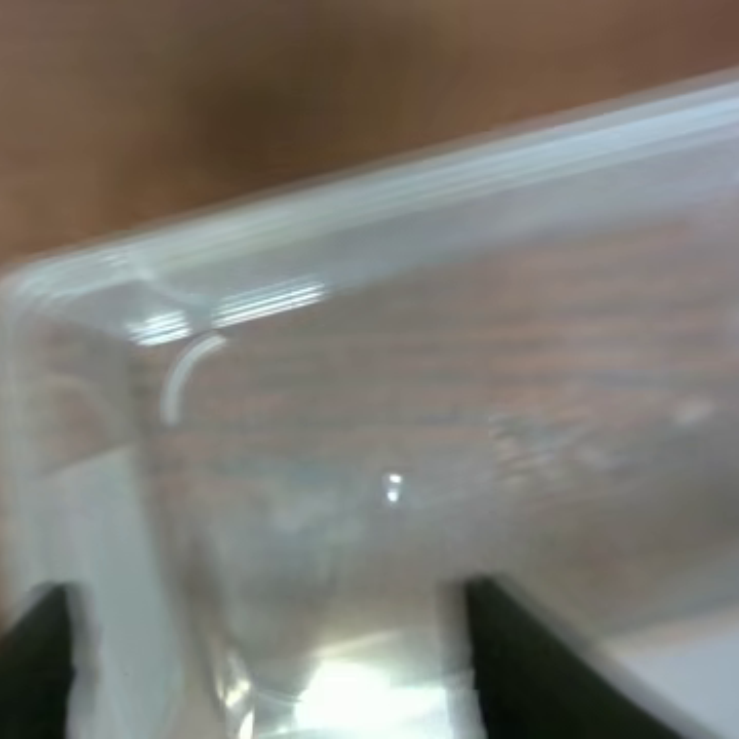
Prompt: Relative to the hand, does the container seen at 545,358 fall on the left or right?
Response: Right, no doubt.

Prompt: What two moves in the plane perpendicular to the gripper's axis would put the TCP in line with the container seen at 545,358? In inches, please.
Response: It's 3.8 in right and 1.5 in down in the gripper's frame.

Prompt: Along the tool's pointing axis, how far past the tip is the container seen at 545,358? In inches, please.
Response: The container seen at 545,358 is 6.5 in ahead.

